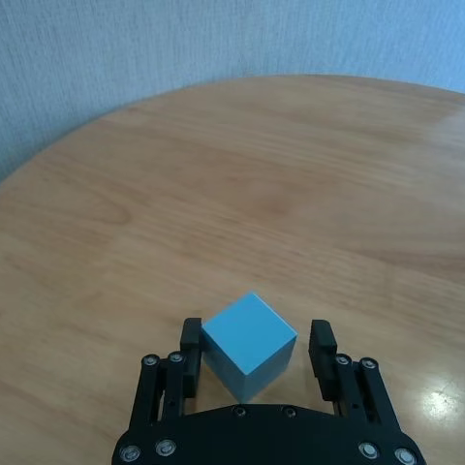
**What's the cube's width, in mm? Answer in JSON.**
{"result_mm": 40}

